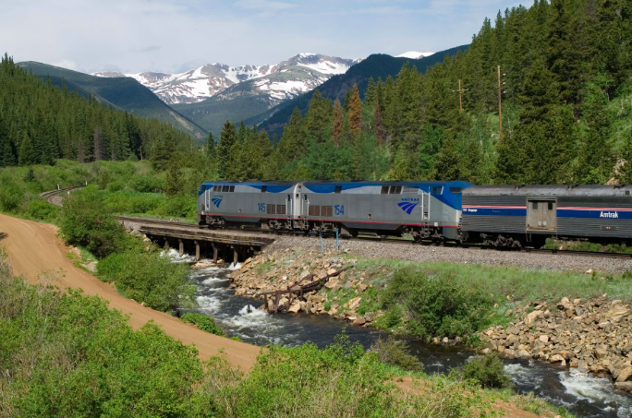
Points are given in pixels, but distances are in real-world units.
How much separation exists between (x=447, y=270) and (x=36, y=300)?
18.6 m

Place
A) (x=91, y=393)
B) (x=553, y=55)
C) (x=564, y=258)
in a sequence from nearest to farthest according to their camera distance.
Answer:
1. (x=91, y=393)
2. (x=564, y=258)
3. (x=553, y=55)

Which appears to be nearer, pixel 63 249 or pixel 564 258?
pixel 564 258

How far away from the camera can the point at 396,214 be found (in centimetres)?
3462

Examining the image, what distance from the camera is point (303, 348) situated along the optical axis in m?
13.5

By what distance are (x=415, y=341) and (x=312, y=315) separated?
6.94 m

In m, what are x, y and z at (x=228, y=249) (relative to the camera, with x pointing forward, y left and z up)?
(45.03, 7.60, -3.54)

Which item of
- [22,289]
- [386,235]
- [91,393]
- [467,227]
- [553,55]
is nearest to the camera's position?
[91,393]

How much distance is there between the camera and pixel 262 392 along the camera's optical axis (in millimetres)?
10703

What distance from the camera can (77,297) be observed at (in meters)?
19.5

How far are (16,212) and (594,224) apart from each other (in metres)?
54.8

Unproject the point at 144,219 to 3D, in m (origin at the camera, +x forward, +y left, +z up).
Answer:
(57.66, 19.09, -1.13)

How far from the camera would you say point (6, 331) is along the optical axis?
14.5 m

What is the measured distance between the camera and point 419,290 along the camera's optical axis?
24.1 meters

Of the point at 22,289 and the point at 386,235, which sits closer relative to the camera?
the point at 22,289

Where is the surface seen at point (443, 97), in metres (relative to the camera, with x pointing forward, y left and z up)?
(76.06, -18.67, 16.43)

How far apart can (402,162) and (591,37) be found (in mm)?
27515

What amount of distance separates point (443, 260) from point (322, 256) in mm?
8352

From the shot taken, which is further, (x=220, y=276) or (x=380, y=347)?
(x=220, y=276)

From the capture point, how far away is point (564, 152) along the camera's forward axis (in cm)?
4562

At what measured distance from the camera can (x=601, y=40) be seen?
6206cm

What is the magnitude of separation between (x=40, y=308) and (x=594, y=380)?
1897 centimetres

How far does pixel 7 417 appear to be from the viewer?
1070 centimetres
